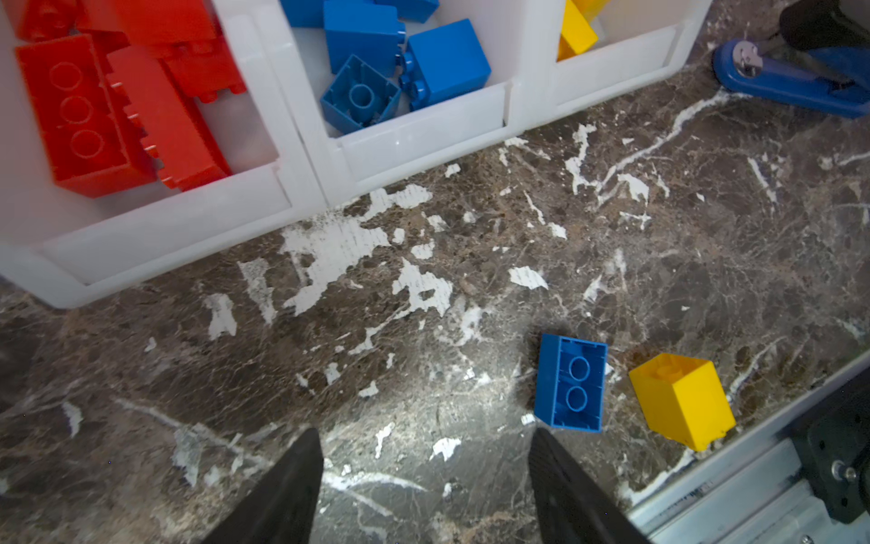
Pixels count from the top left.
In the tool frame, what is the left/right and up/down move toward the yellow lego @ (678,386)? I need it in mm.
150 mm to the right, 48 mm down
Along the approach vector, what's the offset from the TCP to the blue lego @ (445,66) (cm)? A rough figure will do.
13 cm
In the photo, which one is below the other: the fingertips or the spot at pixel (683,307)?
the fingertips
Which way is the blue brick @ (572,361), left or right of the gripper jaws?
right
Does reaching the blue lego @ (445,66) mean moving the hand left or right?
right
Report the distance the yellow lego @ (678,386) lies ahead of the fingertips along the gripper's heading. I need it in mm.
68 mm
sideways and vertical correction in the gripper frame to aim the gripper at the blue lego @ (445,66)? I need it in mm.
14 mm to the right, 106 mm up
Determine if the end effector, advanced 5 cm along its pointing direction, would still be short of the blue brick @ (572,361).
yes
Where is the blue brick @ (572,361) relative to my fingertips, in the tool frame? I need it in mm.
88 mm to the right, 36 mm down, 74 mm forward
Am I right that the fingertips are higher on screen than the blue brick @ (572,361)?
no
